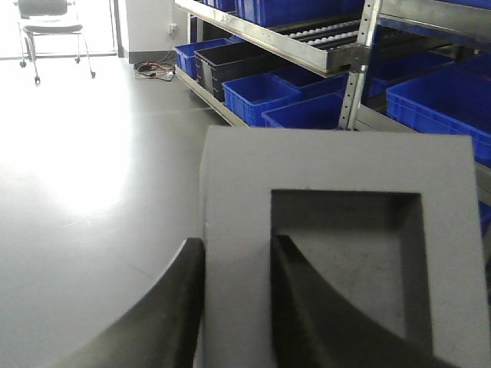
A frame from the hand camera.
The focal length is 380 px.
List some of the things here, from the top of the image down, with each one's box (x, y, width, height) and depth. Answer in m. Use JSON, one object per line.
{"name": "gray chair", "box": [14, 0, 82, 84], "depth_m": 3.348}
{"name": "metal shelving rack", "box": [339, 0, 152, 205], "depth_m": 1.101}
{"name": "metal shelving rack", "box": [175, 0, 183, 77], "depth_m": 1.494}
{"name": "blue plastic crate", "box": [174, 38, 58, 41], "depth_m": 2.824}
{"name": "black plastic crate", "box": [196, 42, 94, 59], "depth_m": 2.333}
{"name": "blue plastic crate", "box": [370, 52, 83, 45], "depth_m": 1.614}
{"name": "blue plastic crate", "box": [271, 65, 77, 35], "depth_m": 2.175}
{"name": "blue plastic crate", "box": [387, 67, 104, 99], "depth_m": 1.503}
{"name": "metal shelving rack", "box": [176, 67, 72, 60], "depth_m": 2.324}
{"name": "blue plastic crate", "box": [222, 73, 78, 54], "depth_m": 2.414}
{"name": "blue plastic crate", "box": [262, 94, 81, 36], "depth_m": 2.081}

